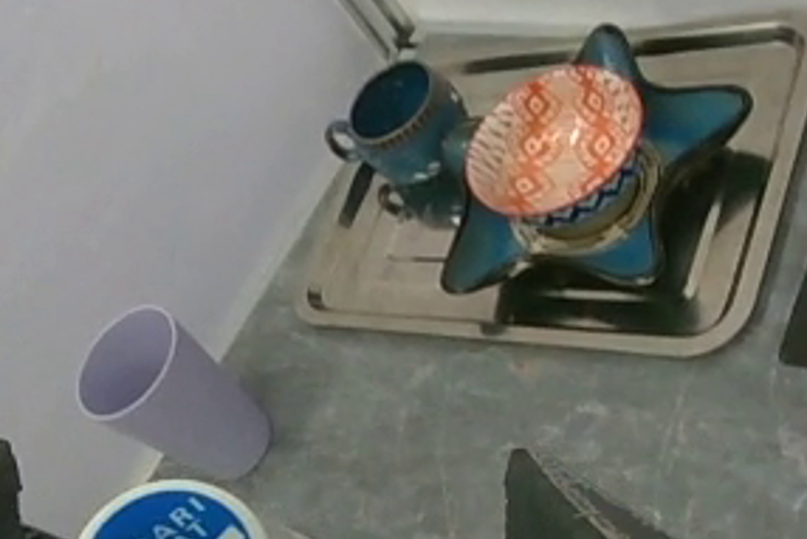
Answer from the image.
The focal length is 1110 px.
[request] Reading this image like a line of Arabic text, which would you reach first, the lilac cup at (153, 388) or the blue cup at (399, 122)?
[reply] The blue cup
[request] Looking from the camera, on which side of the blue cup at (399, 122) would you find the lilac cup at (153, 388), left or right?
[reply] Left
